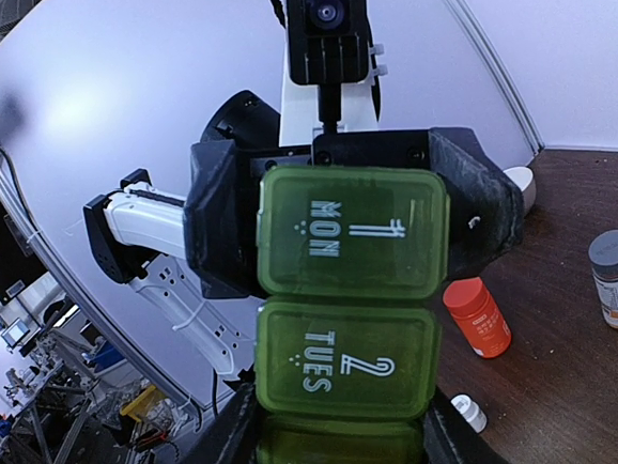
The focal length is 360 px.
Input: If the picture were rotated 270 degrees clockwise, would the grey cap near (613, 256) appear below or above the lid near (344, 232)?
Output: above
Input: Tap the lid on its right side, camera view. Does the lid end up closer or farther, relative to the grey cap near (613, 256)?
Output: farther
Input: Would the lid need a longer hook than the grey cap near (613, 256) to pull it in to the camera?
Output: no
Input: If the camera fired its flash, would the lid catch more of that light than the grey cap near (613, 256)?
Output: yes
